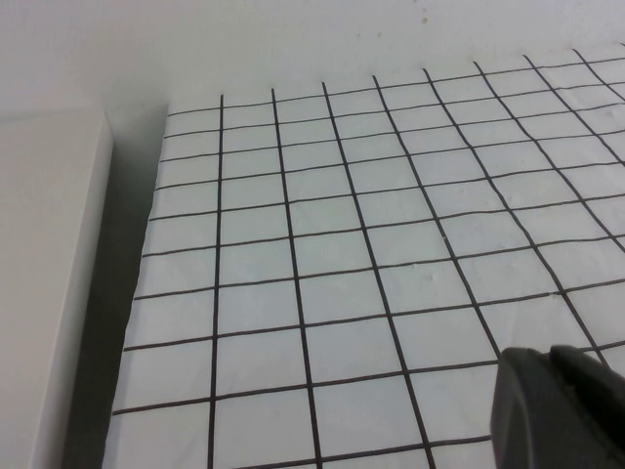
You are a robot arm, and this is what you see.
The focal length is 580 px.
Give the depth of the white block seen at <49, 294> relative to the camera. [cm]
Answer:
approximately 37.3cm
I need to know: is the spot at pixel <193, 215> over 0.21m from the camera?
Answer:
yes
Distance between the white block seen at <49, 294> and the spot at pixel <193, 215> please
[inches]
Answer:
approximately 4.3in
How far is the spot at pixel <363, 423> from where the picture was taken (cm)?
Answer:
approximately 28.2cm
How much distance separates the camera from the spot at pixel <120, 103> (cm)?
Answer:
approximately 55.7cm
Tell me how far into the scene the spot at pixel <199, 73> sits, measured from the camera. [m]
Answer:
approximately 0.549m
